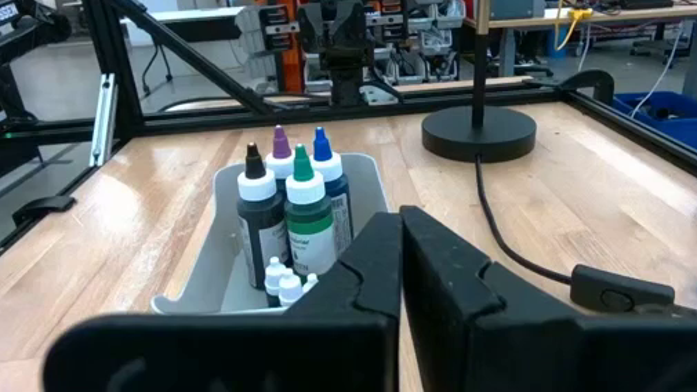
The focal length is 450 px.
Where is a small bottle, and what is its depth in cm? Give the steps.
Pixel: (308, 214)
Opposite edges: (303, 146), (314, 273)
Apparent size = √((314 - 303)² + (273 - 146)²) = 127 px
True size ≈ 9.5 cm
Depth = focal length × true size / apparent size = 450 × 9.5 / 127 = 33.7 cm
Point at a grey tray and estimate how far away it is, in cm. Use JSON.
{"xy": [220, 293], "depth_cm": 34.2}
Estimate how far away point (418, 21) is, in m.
2.19
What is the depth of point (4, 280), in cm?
39.7
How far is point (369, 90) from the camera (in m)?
0.80
